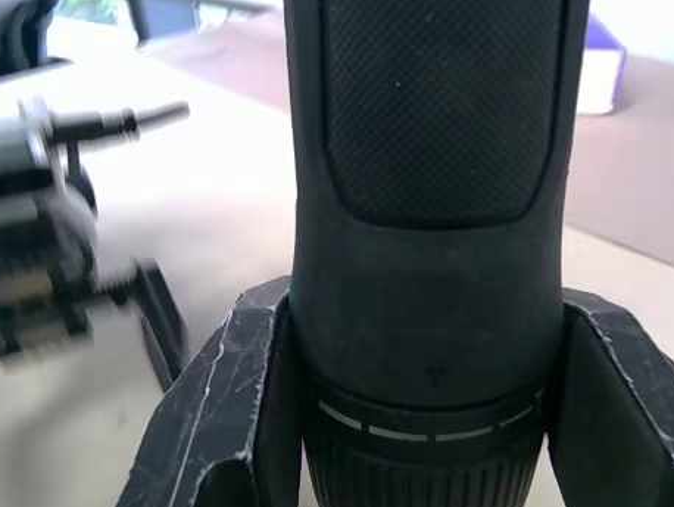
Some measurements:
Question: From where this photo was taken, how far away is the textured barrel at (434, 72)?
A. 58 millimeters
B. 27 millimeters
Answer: A. 58 millimeters

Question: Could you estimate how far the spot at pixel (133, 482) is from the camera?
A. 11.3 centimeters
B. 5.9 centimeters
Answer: B. 5.9 centimeters

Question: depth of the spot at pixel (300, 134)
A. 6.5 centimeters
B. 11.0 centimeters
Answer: A. 6.5 centimeters

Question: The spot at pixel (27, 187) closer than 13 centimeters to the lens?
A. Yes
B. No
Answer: B. No

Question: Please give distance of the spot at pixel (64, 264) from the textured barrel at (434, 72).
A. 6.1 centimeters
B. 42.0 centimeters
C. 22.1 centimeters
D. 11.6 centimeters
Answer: C. 22.1 centimeters

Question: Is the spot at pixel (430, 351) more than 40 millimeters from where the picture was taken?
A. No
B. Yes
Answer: B. Yes

